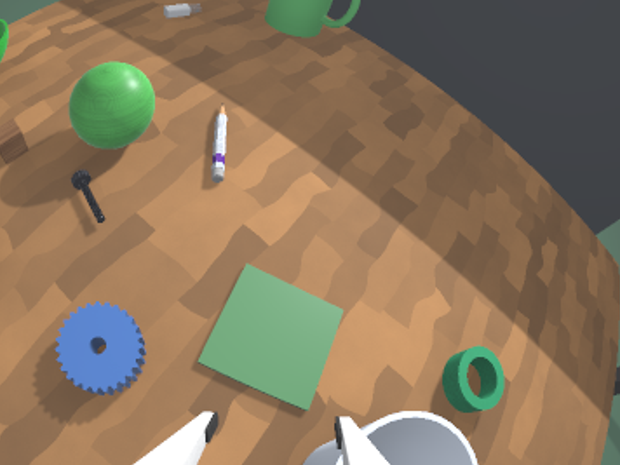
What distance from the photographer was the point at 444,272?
296mm

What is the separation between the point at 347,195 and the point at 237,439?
203mm

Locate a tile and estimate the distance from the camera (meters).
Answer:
[272,338], 0.218 meters

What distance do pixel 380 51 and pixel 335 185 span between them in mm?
281

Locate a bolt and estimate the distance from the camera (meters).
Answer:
(82,185), 0.223 meters

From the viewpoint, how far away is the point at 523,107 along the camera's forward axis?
0.53 m

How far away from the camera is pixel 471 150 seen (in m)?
0.41

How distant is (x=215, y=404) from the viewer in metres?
0.19

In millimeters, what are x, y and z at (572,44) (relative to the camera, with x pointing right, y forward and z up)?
(394, 411, 295)

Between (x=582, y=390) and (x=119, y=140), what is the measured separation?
480mm

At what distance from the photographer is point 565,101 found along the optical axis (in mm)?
474

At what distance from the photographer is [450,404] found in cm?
23.6

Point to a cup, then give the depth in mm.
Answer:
(417, 460), 168 mm

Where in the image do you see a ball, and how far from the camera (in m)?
[112,105], 0.210 m

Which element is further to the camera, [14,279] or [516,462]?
[516,462]

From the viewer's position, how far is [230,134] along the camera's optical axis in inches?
11.77

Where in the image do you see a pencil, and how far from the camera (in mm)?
(218, 147), 277 mm

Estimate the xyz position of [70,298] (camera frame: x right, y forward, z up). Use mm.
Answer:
(-149, 192, -38)

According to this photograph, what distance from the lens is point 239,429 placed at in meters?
0.19

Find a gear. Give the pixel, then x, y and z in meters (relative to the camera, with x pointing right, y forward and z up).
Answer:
(89, 338), at (-0.120, 0.169, -0.055)

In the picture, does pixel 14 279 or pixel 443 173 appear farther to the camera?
pixel 443 173

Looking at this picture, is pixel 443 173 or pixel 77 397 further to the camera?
pixel 443 173

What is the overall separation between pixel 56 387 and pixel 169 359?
2.88 inches
